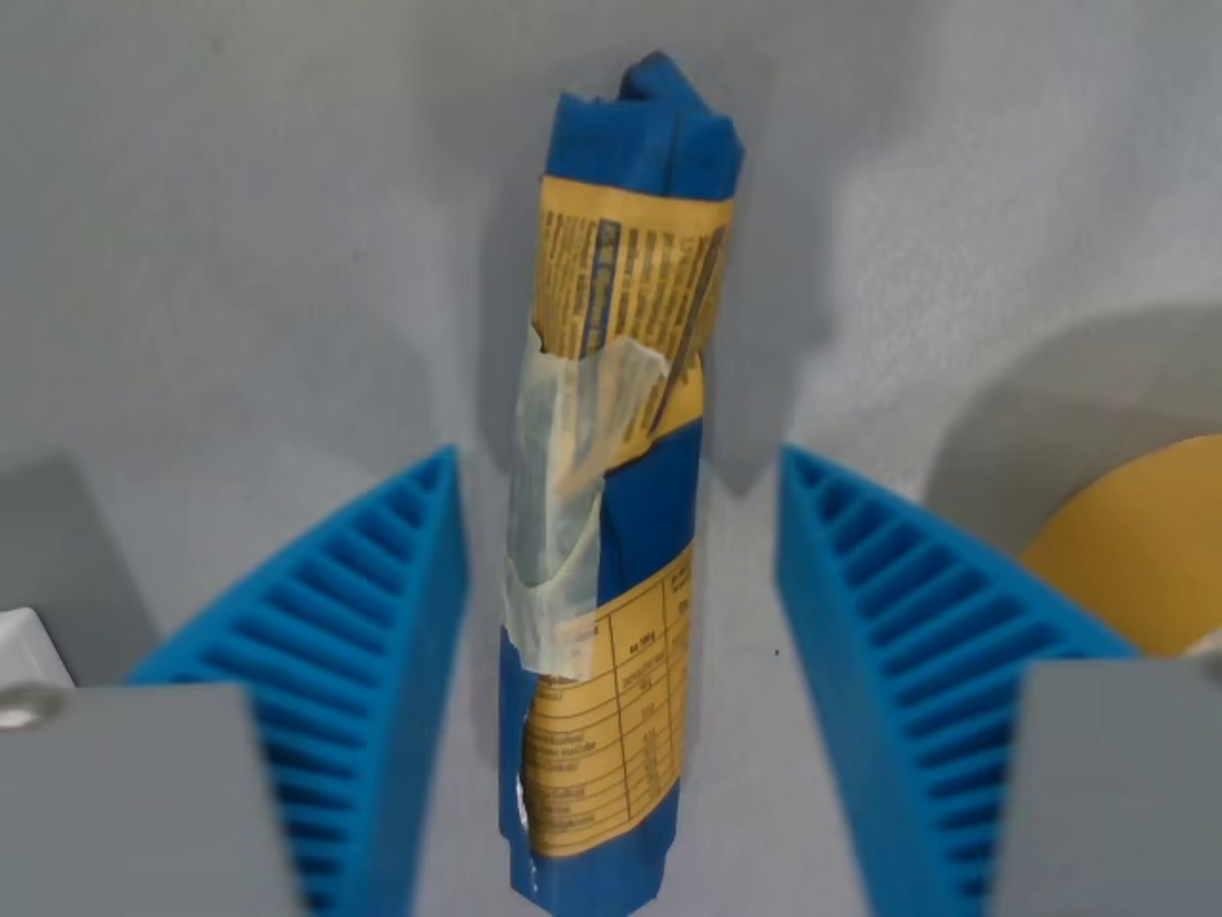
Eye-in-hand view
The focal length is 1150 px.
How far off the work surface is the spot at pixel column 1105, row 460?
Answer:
Approx. 0.000 m.
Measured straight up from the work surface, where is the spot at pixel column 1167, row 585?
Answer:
Approx. 0.035 m.
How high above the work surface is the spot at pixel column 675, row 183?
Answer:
Approx. 0.040 m.
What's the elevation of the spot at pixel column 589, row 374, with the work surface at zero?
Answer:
Approx. 0.036 m.
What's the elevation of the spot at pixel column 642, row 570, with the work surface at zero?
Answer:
Approx. 0.027 m.
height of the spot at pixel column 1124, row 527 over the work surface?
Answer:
Approx. 0.017 m.
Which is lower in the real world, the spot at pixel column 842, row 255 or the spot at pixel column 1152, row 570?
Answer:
The spot at pixel column 842, row 255.
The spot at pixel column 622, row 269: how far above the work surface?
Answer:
Approx. 0.038 m.
